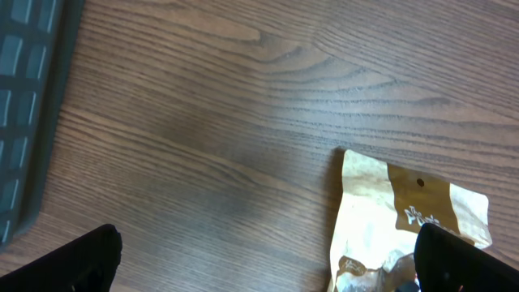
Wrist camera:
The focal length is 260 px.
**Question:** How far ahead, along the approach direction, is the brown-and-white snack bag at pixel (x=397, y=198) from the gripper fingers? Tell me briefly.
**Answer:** About 11.4 centimeters along the axis.

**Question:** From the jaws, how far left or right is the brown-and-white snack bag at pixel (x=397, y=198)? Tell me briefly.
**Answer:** Roughly 11.9 centimeters to the right.

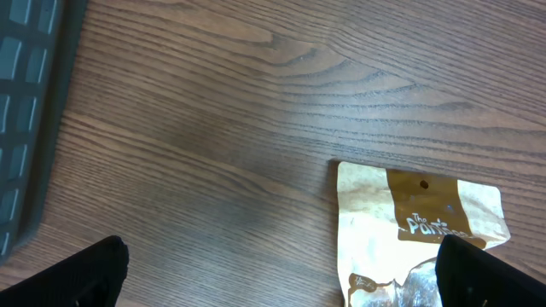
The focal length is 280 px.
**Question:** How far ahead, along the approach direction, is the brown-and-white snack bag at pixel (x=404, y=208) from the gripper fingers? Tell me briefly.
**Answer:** About 12.6 centimeters along the axis.

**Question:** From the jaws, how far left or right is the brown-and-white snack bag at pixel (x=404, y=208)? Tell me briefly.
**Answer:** Roughly 11.5 centimeters to the right.

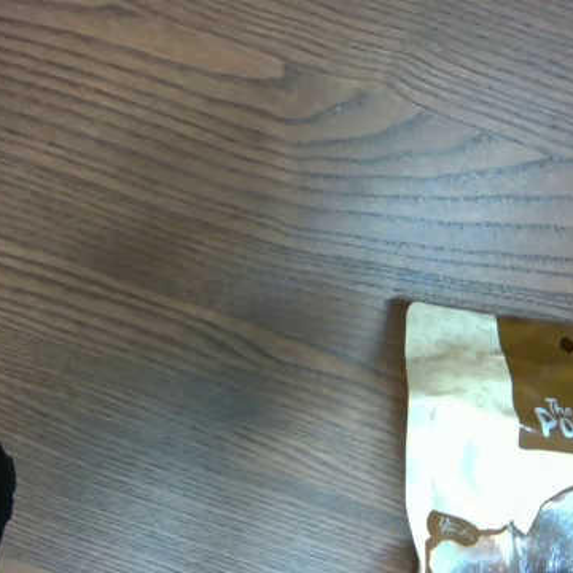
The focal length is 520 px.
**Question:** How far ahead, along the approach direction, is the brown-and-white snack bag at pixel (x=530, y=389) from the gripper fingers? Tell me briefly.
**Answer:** About 12.4 centimeters along the axis.

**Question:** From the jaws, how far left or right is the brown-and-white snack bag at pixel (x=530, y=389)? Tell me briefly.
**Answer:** Roughly 11.4 centimeters to the right.

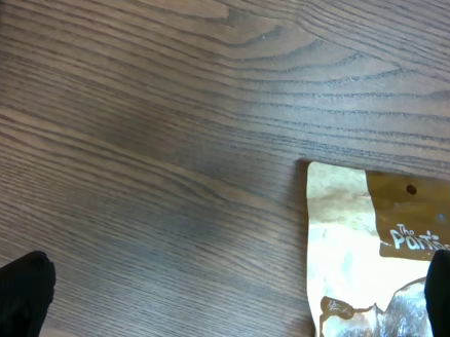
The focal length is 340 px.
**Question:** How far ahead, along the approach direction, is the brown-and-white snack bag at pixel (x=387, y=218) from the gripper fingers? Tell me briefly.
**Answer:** About 12.7 centimeters along the axis.

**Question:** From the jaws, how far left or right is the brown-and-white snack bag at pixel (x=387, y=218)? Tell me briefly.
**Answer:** Roughly 11.5 centimeters to the right.

